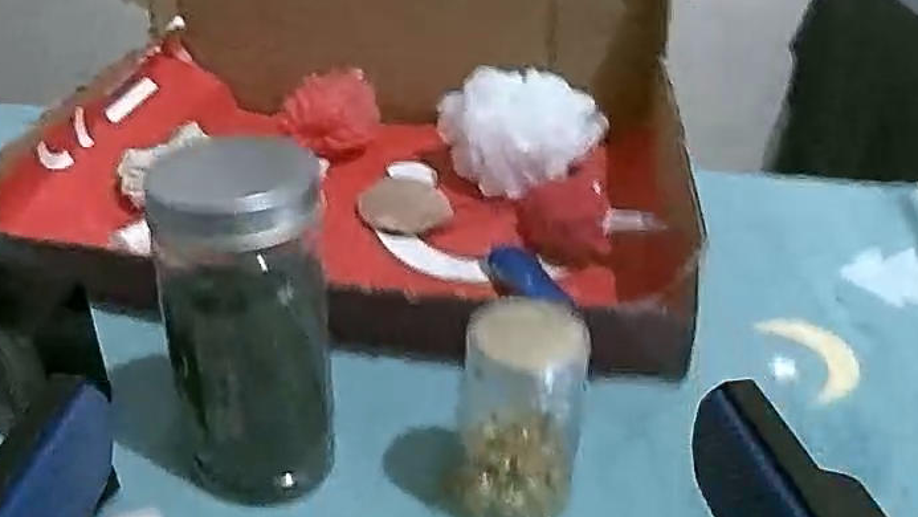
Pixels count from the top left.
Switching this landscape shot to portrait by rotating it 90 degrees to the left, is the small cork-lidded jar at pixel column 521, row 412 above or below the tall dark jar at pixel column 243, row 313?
above
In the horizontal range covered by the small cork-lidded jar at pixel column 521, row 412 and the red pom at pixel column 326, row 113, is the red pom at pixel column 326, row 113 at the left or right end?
left
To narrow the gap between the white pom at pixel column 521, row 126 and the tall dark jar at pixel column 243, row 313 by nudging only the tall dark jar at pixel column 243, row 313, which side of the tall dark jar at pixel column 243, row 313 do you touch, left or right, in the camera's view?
left
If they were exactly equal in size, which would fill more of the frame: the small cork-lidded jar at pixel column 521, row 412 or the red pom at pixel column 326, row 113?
the small cork-lidded jar
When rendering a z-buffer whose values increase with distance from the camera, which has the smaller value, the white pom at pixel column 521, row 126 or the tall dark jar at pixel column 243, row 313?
the tall dark jar
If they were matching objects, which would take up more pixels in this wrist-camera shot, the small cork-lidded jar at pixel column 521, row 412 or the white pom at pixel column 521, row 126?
the small cork-lidded jar
